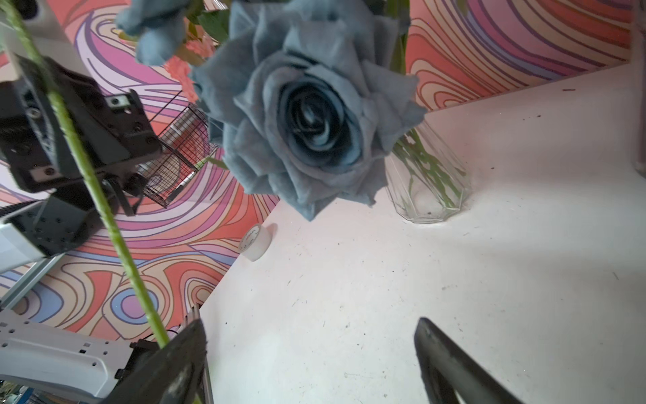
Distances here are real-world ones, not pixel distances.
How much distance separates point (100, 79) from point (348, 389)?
0.829 m

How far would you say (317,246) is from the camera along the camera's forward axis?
499mm

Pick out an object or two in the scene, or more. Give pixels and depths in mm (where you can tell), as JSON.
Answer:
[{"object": "faceted clear glass vase", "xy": [428, 190]}, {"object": "table", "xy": [454, 279], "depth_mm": 272}, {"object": "blue rose", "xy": [307, 115], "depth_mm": 90}]

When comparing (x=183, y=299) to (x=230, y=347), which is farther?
(x=183, y=299)

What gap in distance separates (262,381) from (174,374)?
37.1cm

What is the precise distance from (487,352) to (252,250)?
540 mm

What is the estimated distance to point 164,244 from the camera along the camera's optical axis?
681 mm

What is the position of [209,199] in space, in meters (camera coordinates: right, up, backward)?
(-0.332, 0.008, -0.737)

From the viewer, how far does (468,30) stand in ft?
1.335

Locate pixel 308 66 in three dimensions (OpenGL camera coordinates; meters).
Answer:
(-0.001, 0.047, -0.084)

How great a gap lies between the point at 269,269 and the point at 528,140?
54.2 cm

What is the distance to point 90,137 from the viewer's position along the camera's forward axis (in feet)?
0.567

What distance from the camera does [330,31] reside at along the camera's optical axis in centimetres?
8.4

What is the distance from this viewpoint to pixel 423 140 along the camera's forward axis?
289 millimetres

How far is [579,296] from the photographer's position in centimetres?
19.7

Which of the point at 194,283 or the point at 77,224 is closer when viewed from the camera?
the point at 77,224

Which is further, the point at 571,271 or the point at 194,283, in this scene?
the point at 194,283

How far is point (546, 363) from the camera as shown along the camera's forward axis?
187 mm
